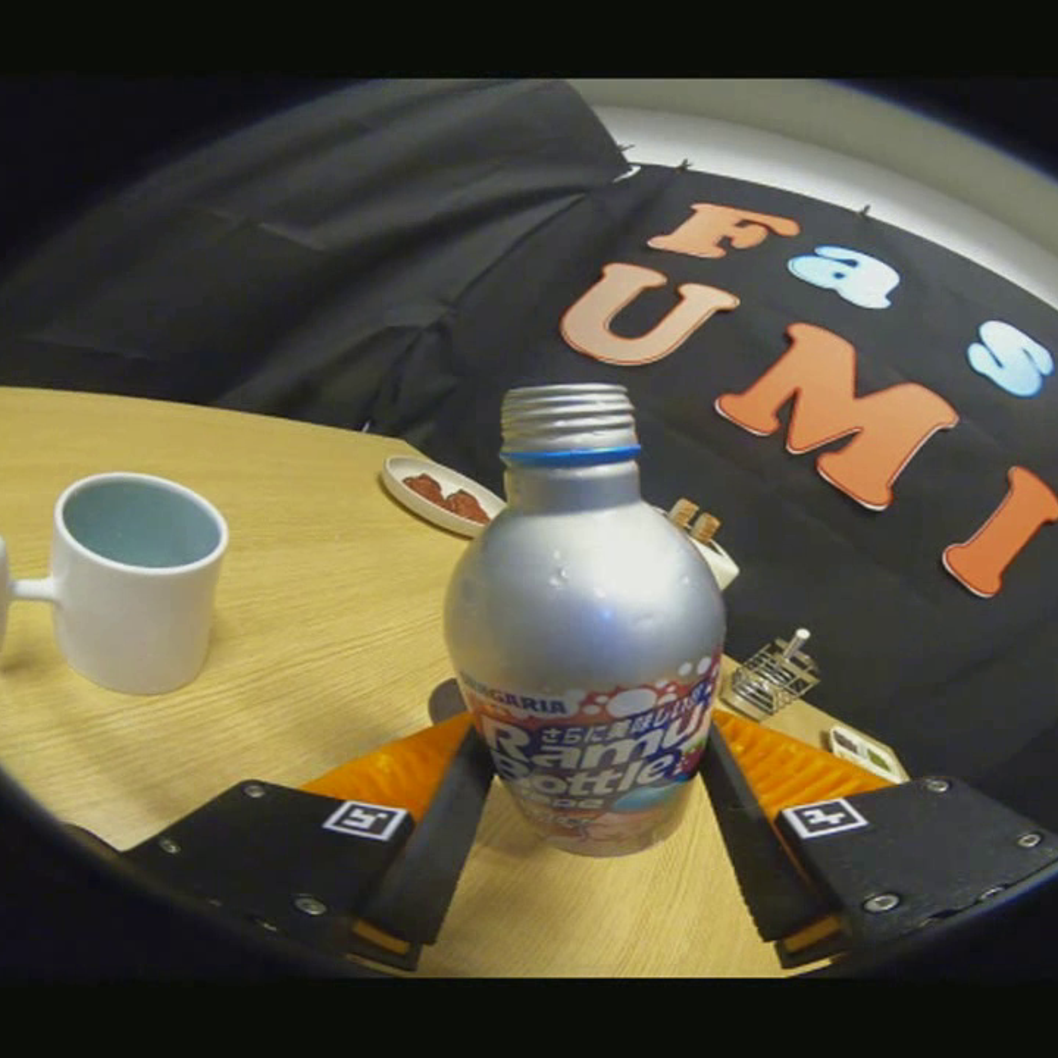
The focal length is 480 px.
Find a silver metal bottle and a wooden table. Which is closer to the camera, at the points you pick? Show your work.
Silver metal bottle: at (582, 617), depth ≈ 9.1 cm
Wooden table: at (321, 617), depth ≈ 27.4 cm
Compare the depths: 9.1 < 27.4
Closer to the camera: silver metal bottle
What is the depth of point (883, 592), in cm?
71.8
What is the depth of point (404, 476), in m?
0.599
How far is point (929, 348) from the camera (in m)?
0.630
